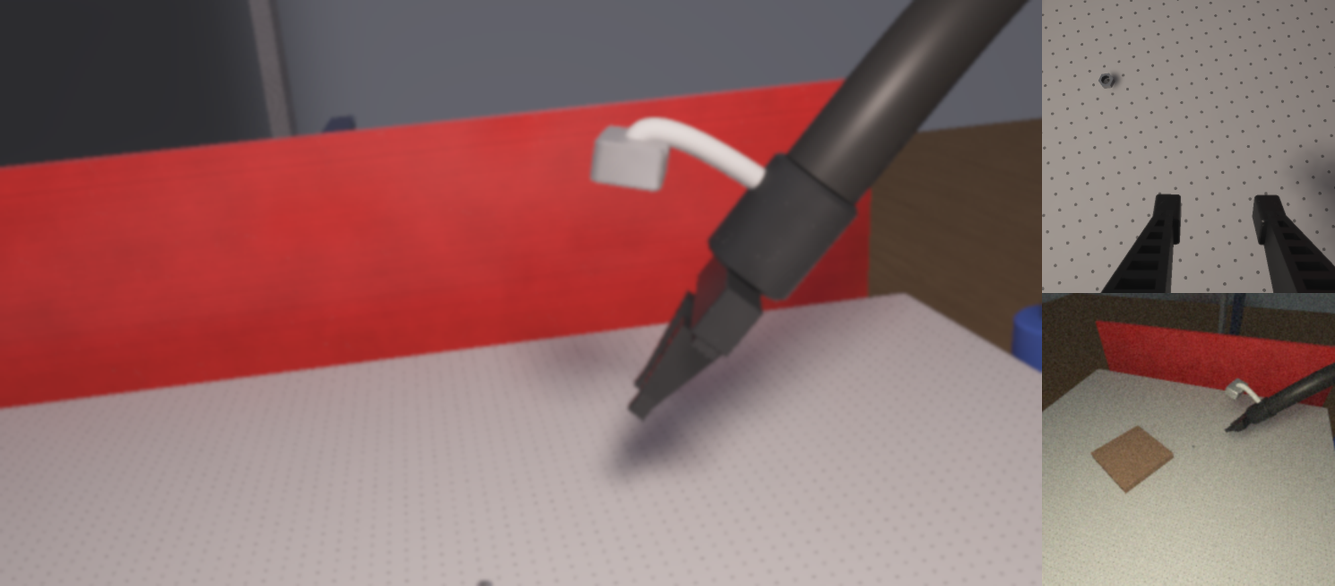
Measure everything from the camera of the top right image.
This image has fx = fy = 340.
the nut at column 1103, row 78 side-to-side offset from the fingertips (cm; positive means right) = -7.5
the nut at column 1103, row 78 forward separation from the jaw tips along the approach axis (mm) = 130
